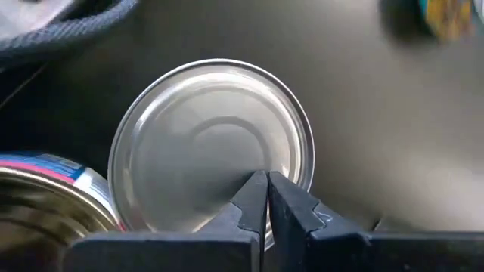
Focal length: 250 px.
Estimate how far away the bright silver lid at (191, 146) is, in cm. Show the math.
Real size ≈ 8.9 cm
Opposite edges: (108, 177), (300, 107)
Size in pixels = √((300 - 108)² + (177 - 107)²) = 204 px
Distance from the camera = focal length · real size / size in pixels = 250 · 8.9 / 204 = 10.9 cm
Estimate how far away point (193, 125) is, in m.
0.10
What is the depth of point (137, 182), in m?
0.10
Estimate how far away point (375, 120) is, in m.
0.17
